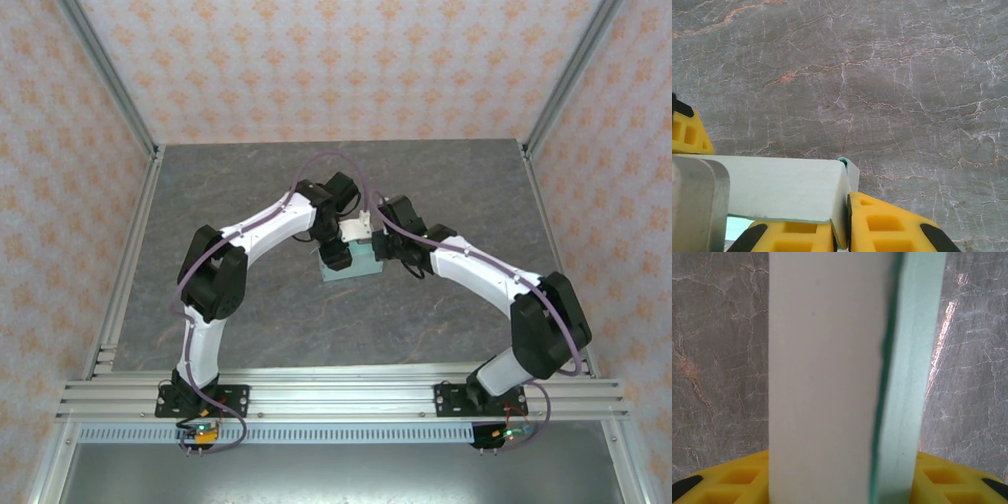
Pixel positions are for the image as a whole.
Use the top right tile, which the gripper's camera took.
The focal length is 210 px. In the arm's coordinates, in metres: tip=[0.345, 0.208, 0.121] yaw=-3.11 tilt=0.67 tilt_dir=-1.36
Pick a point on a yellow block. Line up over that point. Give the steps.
Yellow block: at (688, 131)
Where the gripper would land: (842, 201)
Offset right in the image ≈ -0.094 m
Offset up in the image ≈ 0.037 m
Image right, in the arm's axes = (cos(yaw), sin(yaw)) = (cos(-3.11), sin(-3.11)) = (-1.000, -0.032)
Image up, in the arm's axes = (-sin(yaw), cos(yaw)) = (0.032, -1.000)
Move = offset right × image right + offset up × image up = -0.094 × (-1.000, -0.032) + 0.037 × (0.032, -1.000) = (0.095, -0.034) m
Target = tip + move = (0.345, 0.208) + (0.095, -0.034) = (0.440, 0.174) m
Distance to move = √(0.095² + (-0.034)²) = 0.101 m
Lined up before moving (within 0.02 m)? 0.101 ≥ 0.02, so no
